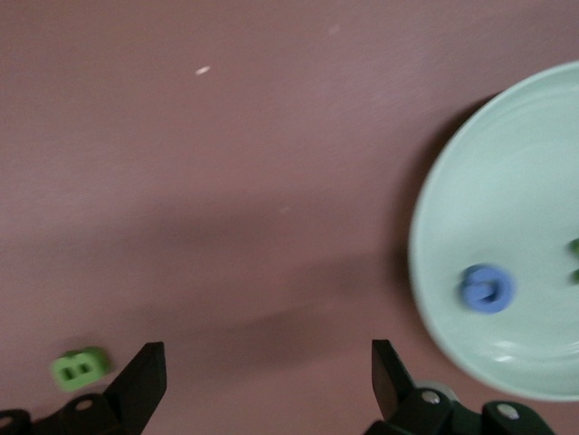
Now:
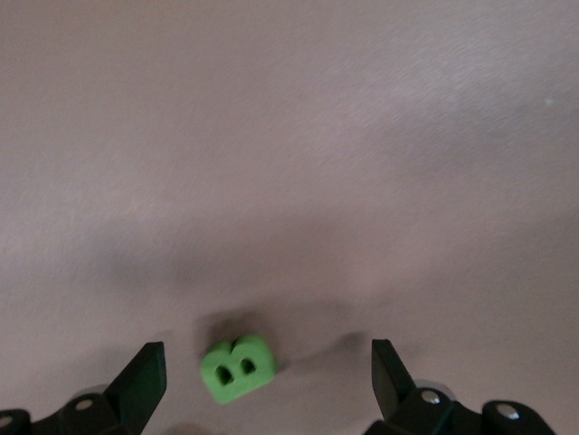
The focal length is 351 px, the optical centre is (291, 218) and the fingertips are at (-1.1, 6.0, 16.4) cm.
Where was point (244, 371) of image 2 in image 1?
[83, 371]
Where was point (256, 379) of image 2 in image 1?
[91, 376]
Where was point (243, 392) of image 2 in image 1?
[82, 385]
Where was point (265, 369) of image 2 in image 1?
[97, 370]
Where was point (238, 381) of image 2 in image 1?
[79, 377]
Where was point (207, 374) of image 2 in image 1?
[57, 372]
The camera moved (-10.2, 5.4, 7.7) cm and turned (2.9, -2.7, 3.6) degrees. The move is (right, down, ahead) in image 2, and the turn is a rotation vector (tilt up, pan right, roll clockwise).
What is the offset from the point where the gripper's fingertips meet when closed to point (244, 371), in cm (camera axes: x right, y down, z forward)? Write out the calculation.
In image 1: (83, 371)
Lens distortion: small
With the camera's turn undone = (83, 371) rotated by (-2.9, 2.7, -3.6) degrees = (110, 401)
Parallax in x = 110 - 244 = -134 px
Pixels from centre = 110 - 291 = -181 px
Depth = (focal length * move right - pixels from centre * move ahead) / parallax = (351 * (-10.2) - (-181) * 7.7) / (-134) = (-3580.2 - (-1393.7)) / (-134) = -2186.5 / (-134) = 16.3 cm
Right of the camera = (x - centre x) * depth / focal length = (244 - 291) * 16.3 / 351 = -2.2 cm
Down from the camera = (y - centre y) * depth / focal length = (371 - 218) * 16.3 / 351 = 7.1 cm
From the fingertips = (right, down, depth) - fingertips = (-2.2, 7.1, 16.3) - (-1.1, 6.0, 16.4) = (-1.1, 1.1, -0.1) cm
Between the fingers? maybe
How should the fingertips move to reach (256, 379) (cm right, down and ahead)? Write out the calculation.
In image 1: (91, 376)
Lens distortion: small
With the camera's turn undone = (91, 376) rotated by (-2.9, 2.7, -3.6) degrees = (118, 405)
Parallax in x = 118 - 256 = -138 px
Pixels from centre = 118 - 291 = -173 px
Depth = (focal length * move right - pixels from centre * move ahead) / parallax = (351 * (-10.2) - (-173) * 7.7) / (-138) = (-3580.2 - (-1332.1)) / (-138) = -2248.1 / (-138) = 16.3 cm
Right of the camera = (x - centre x) * depth / focal length = (256 - 291) * 16.3 / 351 = -1.6 cm
Down from the camera = (y - centre y) * depth / focal length = (379 - 218) * 16.3 / 351 = 7.5 cm
From the fingertips = (right, down, depth) - fingertips = (-1.6, 7.5, 16.3) - (-1.1, 6.0, 16.4) = (-0.5, 1.5, -0.1) cm
Between the fingers? maybe
